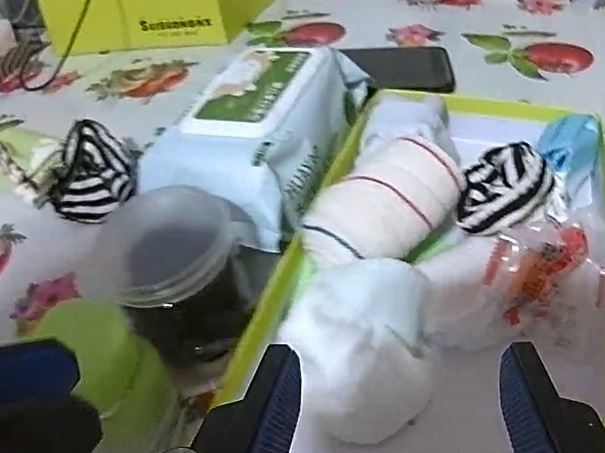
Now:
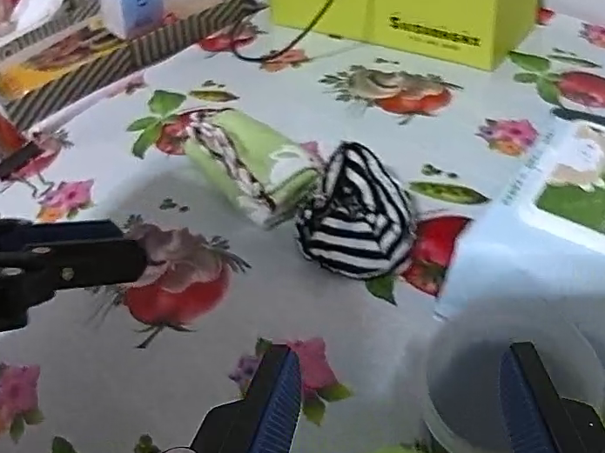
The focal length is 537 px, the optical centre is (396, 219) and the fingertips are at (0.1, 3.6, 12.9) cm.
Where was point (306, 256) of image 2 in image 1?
[61, 215]
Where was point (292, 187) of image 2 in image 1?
[48, 168]
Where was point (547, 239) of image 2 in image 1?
[199, 138]
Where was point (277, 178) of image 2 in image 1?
[35, 164]
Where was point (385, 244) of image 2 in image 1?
[114, 190]
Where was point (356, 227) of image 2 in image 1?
[91, 183]
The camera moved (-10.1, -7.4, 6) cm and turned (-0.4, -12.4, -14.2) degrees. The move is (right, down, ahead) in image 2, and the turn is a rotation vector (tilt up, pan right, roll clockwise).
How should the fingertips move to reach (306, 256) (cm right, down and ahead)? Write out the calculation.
Match in image 1: (61, 215)
Lens distortion: too large to triangulate
Depth by eye ≈ 29.9 cm
Right of the camera = (x − centre x) × depth / focal length = (306 − 396) × 29.9 / 537 = -5.0 cm
Down from the camera = (y − centre y) × depth / focal length = (256 − 219) × 29.9 / 537 = 2.1 cm
Offset = (right, down, depth) − fingertips = (-5.0, 2.1, 29.9) − (0.1, 3.6, 12.9) = (-5.1, -1.5, 17.0) cm
If I closed now, would that point be between the fingertips? no
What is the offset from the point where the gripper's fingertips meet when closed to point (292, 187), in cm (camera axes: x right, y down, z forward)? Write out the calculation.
Match in image 1: (48, 168)
Lens distortion: too large to triangulate
Depth by eye ≈ 32.0 cm
Right of the camera = (x − centre x) × depth / focal length = (292 − 396) × 32.0 / 537 = -6.2 cm
Down from the camera = (y − centre y) × depth / focal length = (187 − 219) × 32.0 / 537 = -1.9 cm
Offset = (right, down, depth) − fingertips = (-6.2, -1.9, 32.0) − (0.1, 3.6, 12.9) = (-6.3, -5.5, 19.1) cm
If I closed now, would that point be between the fingertips? no
